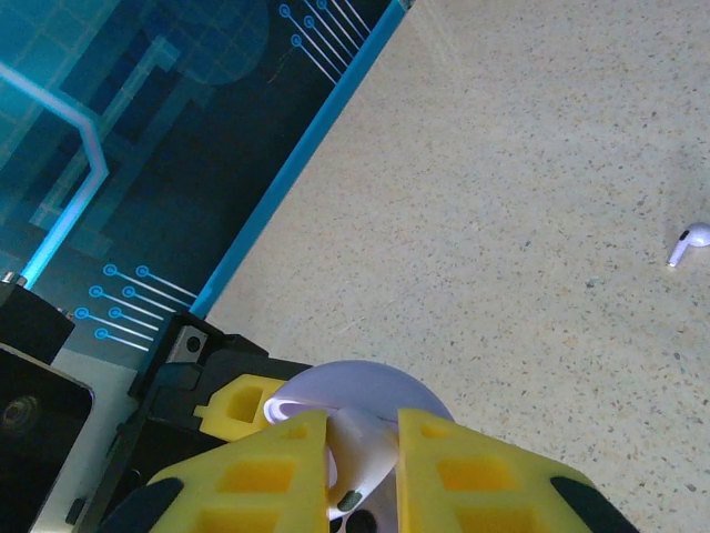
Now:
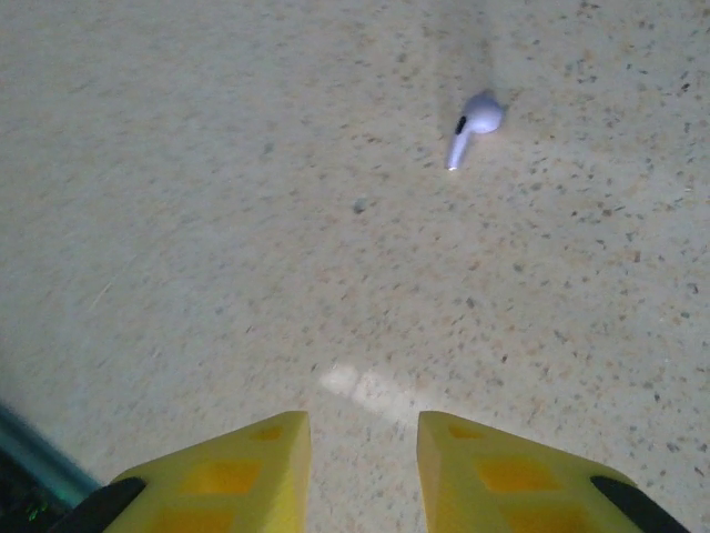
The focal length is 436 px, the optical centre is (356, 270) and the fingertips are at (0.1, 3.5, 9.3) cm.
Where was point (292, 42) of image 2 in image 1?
[561, 189]
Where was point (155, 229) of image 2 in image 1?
[420, 284]
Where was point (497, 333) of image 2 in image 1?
[700, 380]
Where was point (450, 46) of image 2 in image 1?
[678, 199]
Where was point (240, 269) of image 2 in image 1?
[481, 315]
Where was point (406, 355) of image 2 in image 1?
[612, 390]
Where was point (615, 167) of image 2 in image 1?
out of view
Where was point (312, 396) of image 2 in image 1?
[516, 415]
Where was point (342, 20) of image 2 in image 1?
[599, 181]
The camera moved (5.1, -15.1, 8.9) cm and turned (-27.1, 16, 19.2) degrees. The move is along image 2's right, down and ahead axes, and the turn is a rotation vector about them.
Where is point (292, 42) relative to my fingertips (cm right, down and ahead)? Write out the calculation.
Match in image 1: (561, 189)
Lens distortion: small
Corrected for the turn = (561, 189) rotated by (27.1, -16, -19.2) degrees = (378, -103)
Disparity in y = -103 - 42 = -145 px
Pixels from centre = -103 - 270 = -373 px
Depth = (focal length · move down - pixels from centre · move ahead) / disparity = (436 · (-15.1) - (-373) · 8.9) / (-145) = (-6583.6 - (-3319.7)) / (-145) = -3263.9 / (-145) = 22.5 cm
Right of the camera ≈ -3.4 cm
Down from the camera ≈ -11.9 cm
Offset = (right, down, depth) - fingertips = (-3.4, -11.9, 22.5) - (0.1, 3.5, 9.3) = (-3.5, -15.4, 13.2) cm
Would the fingertips close on that exact spot? no
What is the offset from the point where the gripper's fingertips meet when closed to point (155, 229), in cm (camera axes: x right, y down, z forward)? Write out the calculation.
Match in image 1: (420, 284)
Lens distortion: small
Corrected for the turn = (420, 284) rotated by (27.1, -16, -19.2) degrees = (261, 64)
Disparity in y = 64 - 229 = -165 px
Pixels from centre = 64 - 270 = -206 px
Depth = (focal length · move down - pixels from centre · move ahead) / disparity = (436 · (-15.1) - (-206) · 8.9) / (-165) = (-6583.6 - (-1833.4)) / (-165) = -4750.2 / (-165) = 28.8 cm
Right of the camera ≈ -13.4 cm
Down from the camera ≈ -2.8 cm
Offset = (right, down, depth) - fingertips = (-13.4, -2.8, 28.8) - (0.1, 3.5, 9.3) = (-13.5, -6.3, 19.5) cm
Would the fingertips close on that exact spot? no
